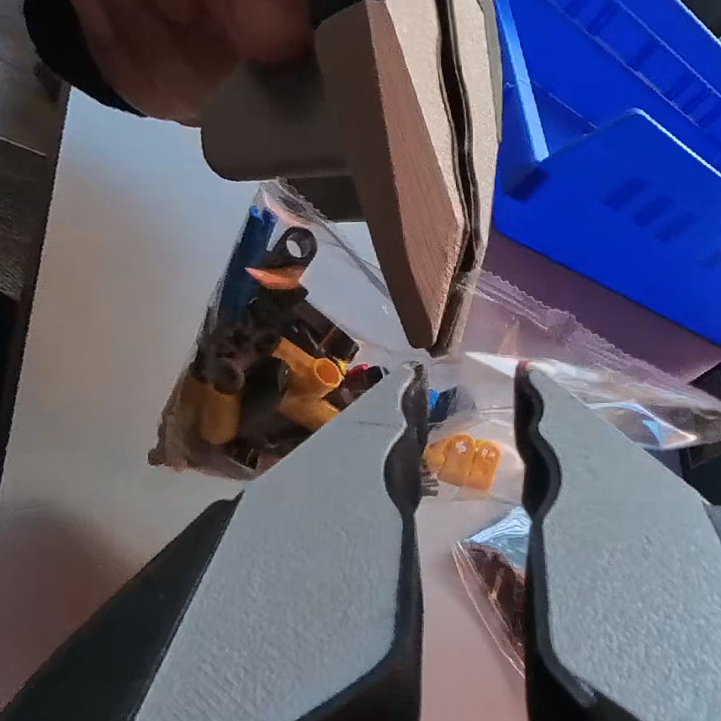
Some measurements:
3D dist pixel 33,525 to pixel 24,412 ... 32 millimeters
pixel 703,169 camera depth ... 331 millimeters
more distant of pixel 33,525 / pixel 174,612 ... Pixel 33,525
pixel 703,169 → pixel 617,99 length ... 228 millimeters
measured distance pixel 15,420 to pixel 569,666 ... 173 millimeters
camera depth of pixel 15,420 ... 198 millimeters
